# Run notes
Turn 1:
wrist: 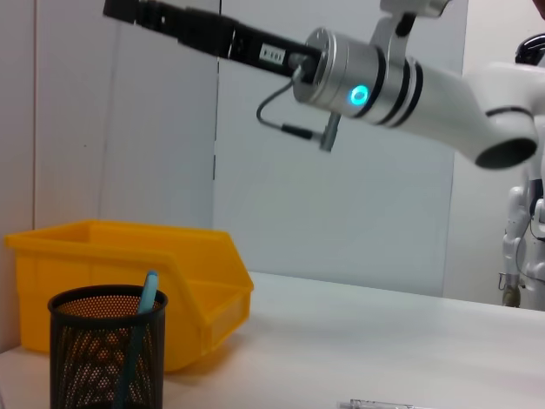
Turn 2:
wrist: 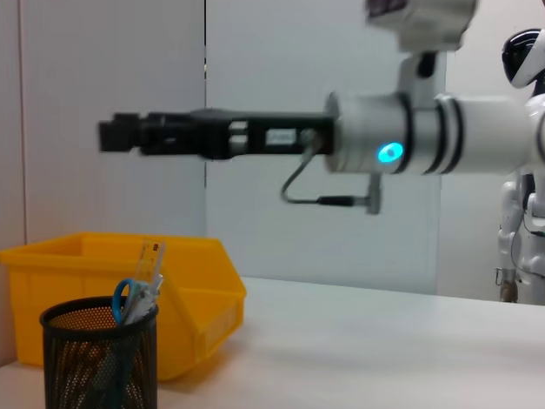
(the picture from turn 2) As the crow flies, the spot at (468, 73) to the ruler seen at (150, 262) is 2.367 m.
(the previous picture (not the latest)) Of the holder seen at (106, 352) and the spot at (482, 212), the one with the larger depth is the spot at (482, 212).
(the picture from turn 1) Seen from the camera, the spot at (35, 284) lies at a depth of 0.528 m.
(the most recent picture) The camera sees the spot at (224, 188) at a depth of 0.943 m.
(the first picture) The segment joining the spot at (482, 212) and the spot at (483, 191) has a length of 0.097 m.
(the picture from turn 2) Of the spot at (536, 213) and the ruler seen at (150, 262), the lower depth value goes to the ruler seen at (150, 262).
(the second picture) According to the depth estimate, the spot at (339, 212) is 0.888 m from the camera.
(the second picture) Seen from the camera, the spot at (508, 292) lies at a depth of 2.266 m.
